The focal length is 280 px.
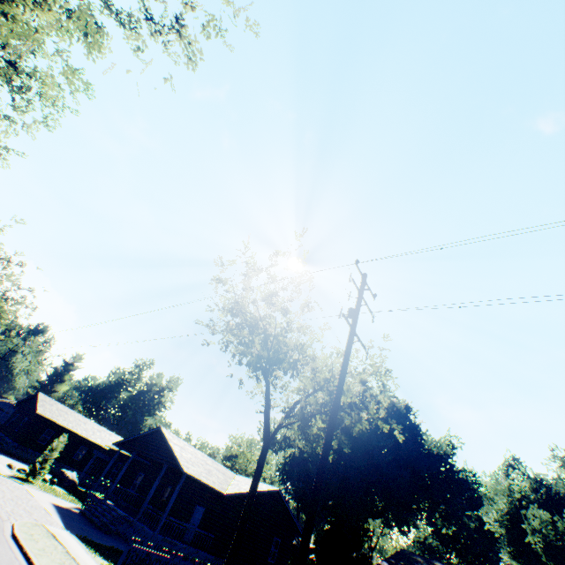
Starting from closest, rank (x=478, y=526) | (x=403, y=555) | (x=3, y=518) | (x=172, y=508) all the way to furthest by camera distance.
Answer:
(x=3, y=518) < (x=403, y=555) < (x=172, y=508) < (x=478, y=526)

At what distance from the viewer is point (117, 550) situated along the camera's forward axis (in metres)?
15.1

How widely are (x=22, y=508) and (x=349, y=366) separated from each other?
2030cm

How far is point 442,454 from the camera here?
38594 mm

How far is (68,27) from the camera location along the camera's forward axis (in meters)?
9.77

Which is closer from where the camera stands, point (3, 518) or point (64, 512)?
point (3, 518)

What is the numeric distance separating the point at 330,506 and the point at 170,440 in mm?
27701

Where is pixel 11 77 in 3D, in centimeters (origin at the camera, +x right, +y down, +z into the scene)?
(-1633, -1239, 1705)

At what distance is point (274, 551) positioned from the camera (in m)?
26.5

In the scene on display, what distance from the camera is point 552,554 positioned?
32844mm

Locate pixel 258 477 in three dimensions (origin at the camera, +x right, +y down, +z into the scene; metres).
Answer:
(-1.39, 11.15, 16.19)

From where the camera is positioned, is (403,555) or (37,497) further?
(37,497)

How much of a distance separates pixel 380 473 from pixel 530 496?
21585mm

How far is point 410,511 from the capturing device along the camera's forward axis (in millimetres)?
42562

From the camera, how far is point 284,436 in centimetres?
4219

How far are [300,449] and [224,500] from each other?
18464 mm

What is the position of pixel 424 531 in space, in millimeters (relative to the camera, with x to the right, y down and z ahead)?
(35486, 62459, 70750)

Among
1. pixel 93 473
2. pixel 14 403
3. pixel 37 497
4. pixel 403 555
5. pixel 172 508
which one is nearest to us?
pixel 403 555

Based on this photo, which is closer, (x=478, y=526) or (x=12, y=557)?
(x=12, y=557)

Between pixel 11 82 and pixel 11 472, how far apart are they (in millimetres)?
27218

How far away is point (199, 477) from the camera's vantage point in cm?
1983

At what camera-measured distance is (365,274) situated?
11711 millimetres

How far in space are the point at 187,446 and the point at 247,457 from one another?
6223 cm
